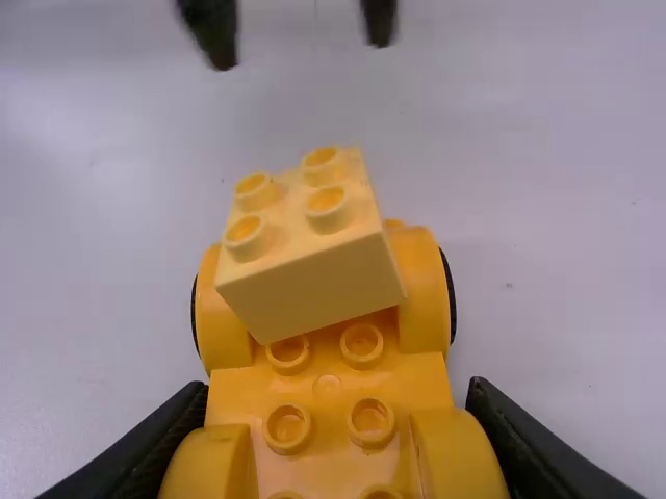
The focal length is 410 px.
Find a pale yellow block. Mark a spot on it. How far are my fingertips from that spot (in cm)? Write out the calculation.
Where the fingertips would meet: pixel (337, 403), depth ≈ 9.5 cm
Pale yellow block: pixel (312, 272), depth ≈ 7.5 cm
Ahead = object depth − fingertip depth = 7.5 − 9.5 = -2.0 cm
Right of the fingertips ≈ -0.5 cm
Down from the fingertips ≈ -3.1 cm
Distance = √(ahead² + right² + down²) = √((-2.0)² + (-0.5)² + (-3.1)²) = 3.7 cm
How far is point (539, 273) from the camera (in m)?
0.123
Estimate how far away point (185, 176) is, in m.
0.165
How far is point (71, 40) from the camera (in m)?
0.255
